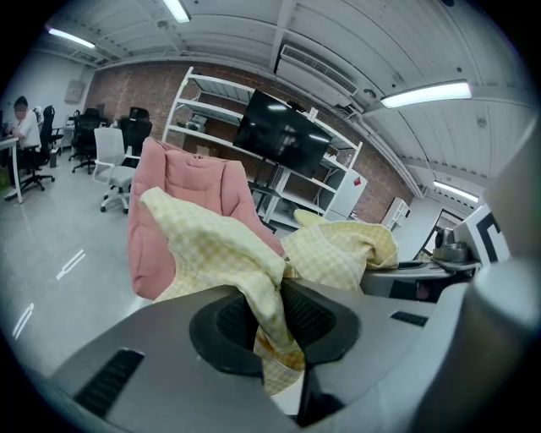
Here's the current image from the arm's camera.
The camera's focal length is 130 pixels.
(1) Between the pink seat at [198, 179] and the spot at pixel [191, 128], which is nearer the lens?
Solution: The pink seat at [198, 179] is nearer the lens.
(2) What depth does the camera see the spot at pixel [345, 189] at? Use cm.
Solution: About 208.6 cm.
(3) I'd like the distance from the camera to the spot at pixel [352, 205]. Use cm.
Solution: Somewhere near 225.1 cm.
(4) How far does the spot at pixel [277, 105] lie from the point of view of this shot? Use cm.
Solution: The depth is 121.1 cm.
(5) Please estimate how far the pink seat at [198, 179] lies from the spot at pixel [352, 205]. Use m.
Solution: About 2.568 m.
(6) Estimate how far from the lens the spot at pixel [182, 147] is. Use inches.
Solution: The camera is 77.3 in from the spot at pixel [182, 147].
